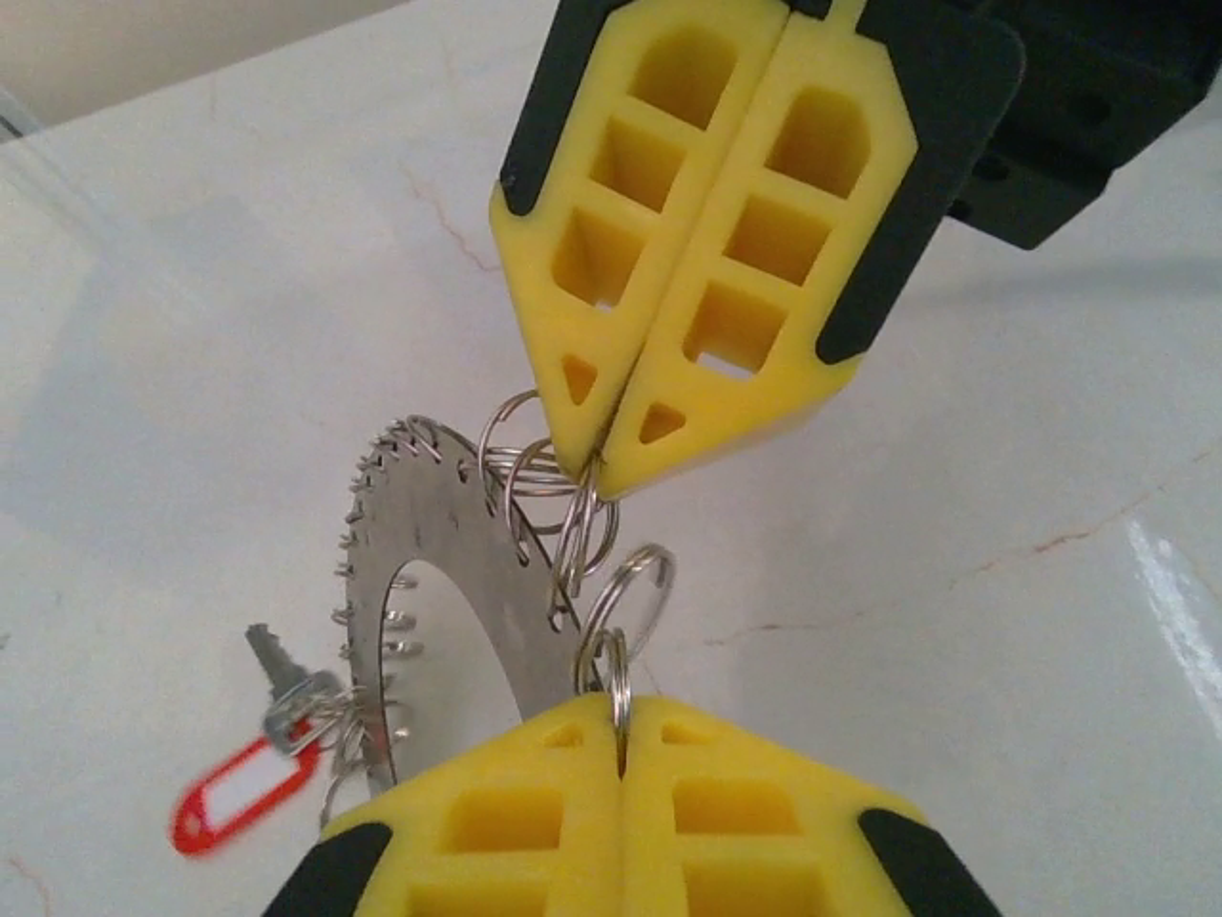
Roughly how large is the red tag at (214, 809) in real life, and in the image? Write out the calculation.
Actual size ≈ 4.0 cm
Endpoints: (172, 840), (288, 757)
Size in pixels = √((288 − 172)² + (840 − 757)²) = 143 px
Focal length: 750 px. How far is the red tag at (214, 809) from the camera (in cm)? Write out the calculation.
Distance = focal length × actual size / size in pixels = 750 × 4.0 / 143 = 21.0 cm
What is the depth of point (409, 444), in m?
0.136
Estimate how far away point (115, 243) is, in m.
0.420
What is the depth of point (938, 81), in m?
0.083
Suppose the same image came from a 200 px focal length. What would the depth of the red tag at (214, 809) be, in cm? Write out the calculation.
Distance = focal length × actual size / size in pixels = 200 × 4.0 / 143 = 5.6 cm
